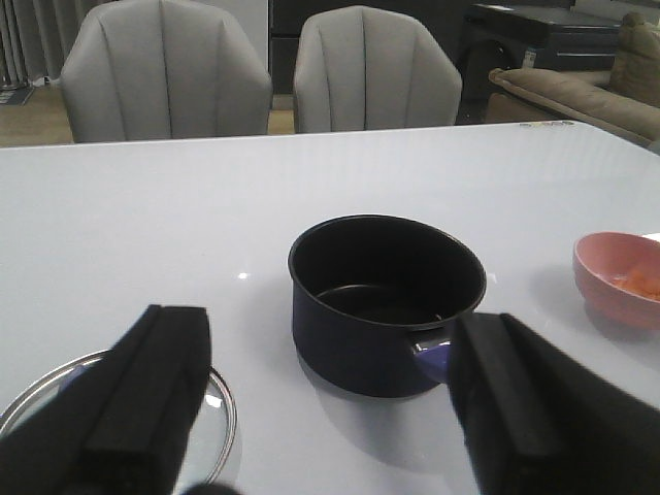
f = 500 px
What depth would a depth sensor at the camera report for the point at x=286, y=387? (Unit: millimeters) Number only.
420
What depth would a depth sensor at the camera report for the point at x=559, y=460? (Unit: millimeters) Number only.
74
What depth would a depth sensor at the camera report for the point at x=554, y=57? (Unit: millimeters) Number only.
1898
